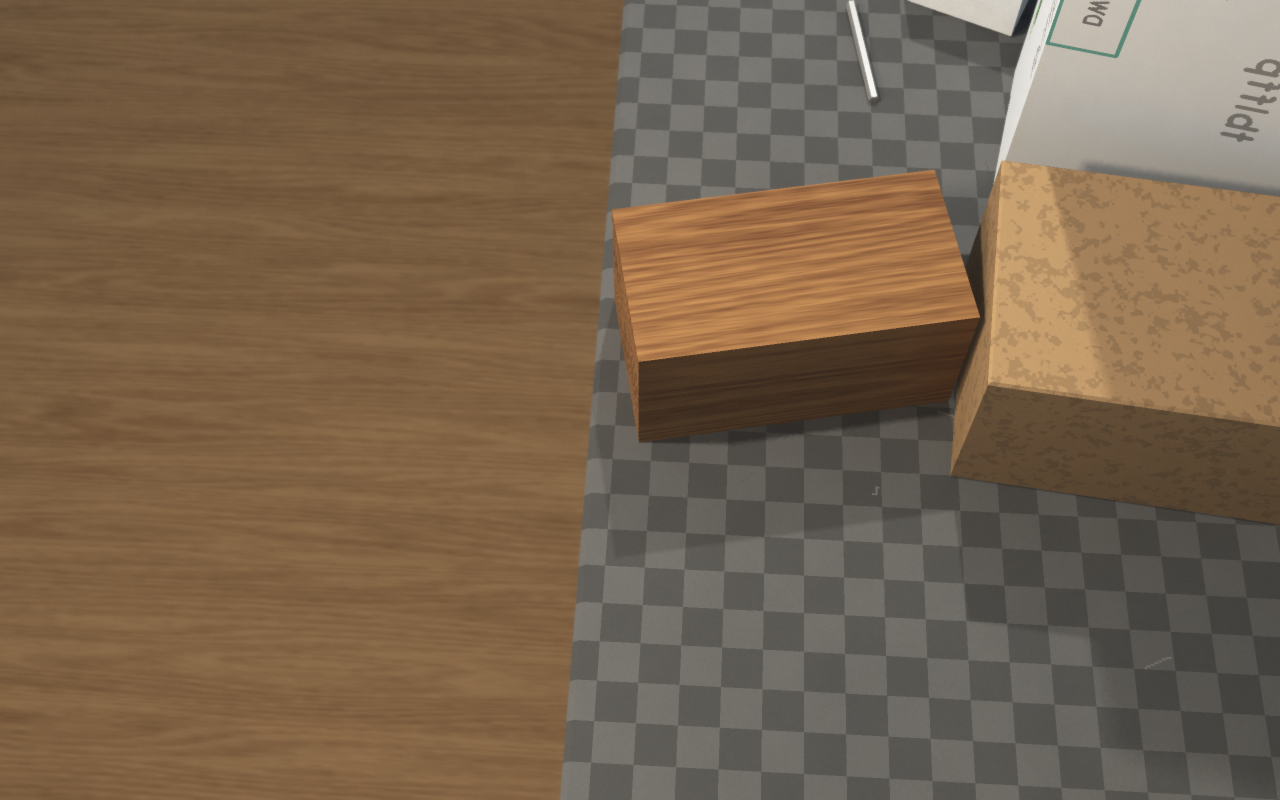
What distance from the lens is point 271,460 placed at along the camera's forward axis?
4.814ft

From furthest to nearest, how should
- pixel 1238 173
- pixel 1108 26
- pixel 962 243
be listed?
pixel 962 243, pixel 1238 173, pixel 1108 26

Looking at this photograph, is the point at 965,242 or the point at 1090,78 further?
the point at 965,242

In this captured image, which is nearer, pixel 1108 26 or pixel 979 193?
pixel 1108 26

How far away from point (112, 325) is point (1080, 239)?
131.3cm

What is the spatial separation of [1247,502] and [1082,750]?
0.292 ft

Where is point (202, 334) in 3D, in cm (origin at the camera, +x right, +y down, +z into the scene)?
(-45.5, -6.8, 153.8)

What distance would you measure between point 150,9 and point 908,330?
1559mm

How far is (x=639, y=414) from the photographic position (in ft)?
1.428

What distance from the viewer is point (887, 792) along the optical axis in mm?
399

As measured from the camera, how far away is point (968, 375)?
43.6 cm

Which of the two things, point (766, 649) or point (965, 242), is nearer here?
point (766, 649)

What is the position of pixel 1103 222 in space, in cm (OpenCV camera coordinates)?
(13.2, -5.1, 42.1)

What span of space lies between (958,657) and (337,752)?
1.007m

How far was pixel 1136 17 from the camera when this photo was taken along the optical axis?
1.336ft

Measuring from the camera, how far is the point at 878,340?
1.372ft

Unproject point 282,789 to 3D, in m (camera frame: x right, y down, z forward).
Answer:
(-0.317, 0.345, 1.309)

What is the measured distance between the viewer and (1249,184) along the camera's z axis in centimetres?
45.1

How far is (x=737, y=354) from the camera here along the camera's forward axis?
413mm

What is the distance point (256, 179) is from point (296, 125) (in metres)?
0.084

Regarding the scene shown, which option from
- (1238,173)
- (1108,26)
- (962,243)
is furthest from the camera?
(962,243)

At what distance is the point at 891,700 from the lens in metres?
0.412

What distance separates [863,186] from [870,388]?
6.0 centimetres
